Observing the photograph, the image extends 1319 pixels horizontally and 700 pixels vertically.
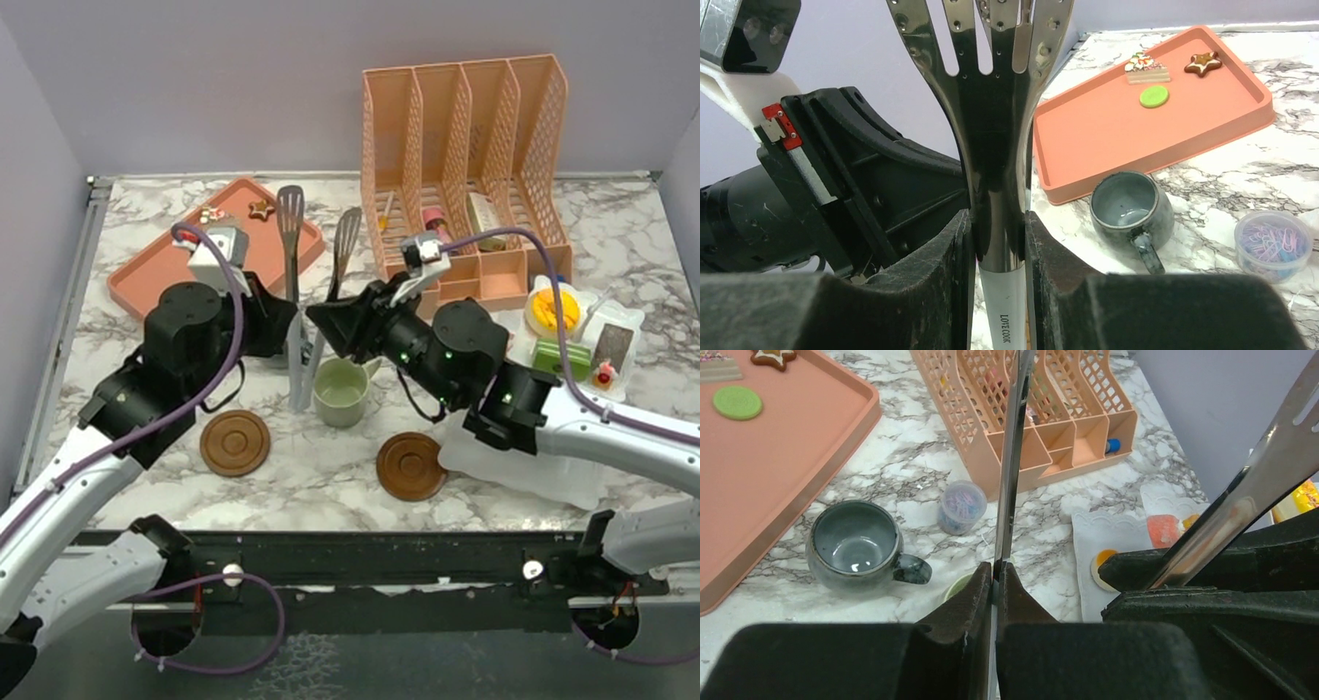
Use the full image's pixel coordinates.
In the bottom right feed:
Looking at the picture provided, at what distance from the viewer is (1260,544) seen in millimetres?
129

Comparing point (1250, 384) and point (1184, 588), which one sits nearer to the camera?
point (1184, 588)

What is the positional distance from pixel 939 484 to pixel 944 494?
0.208 feet

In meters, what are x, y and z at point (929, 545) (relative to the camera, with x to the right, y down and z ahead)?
(-0.111, 0.023, 0.424)

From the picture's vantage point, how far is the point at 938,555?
1.396 ft

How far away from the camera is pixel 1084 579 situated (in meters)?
0.494

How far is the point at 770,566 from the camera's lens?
0.344 m

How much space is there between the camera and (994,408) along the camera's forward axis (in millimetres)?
538

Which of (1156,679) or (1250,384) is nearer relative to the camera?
(1156,679)

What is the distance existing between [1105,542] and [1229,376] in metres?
0.488

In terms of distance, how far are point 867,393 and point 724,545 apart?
0.255 meters

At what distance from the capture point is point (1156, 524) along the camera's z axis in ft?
1.294

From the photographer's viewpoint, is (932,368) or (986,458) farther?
(932,368)

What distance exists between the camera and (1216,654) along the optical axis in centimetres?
11.4

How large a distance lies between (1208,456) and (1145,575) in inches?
29.68

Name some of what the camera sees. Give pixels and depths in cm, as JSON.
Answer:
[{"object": "grey-blue mug", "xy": [855, 545], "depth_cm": 37.6}]

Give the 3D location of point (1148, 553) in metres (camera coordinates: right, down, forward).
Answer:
(0.060, 0.011, 0.138)

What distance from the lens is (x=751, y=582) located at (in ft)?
1.087
